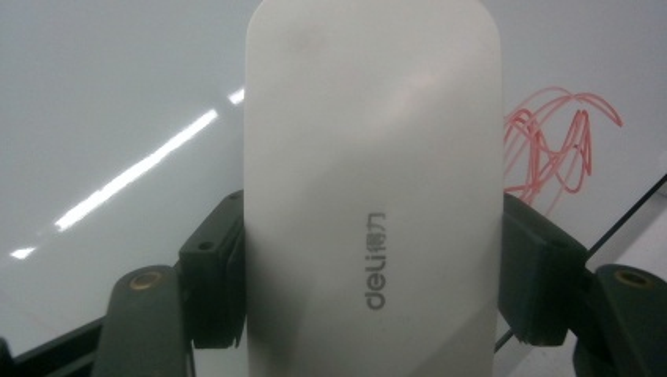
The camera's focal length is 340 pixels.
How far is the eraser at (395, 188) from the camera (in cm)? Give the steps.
Physical span ≈ 6.2 cm
Endpoints: (244, 188), (502, 188)
Span in the image = 502 - 244 = 258 px
Distance from the camera = focal length · physical span / span in the image = 340 · 6.2 / 258 = 8.2 cm
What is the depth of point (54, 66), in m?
0.122
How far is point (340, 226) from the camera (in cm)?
8.1
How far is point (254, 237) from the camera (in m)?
0.082
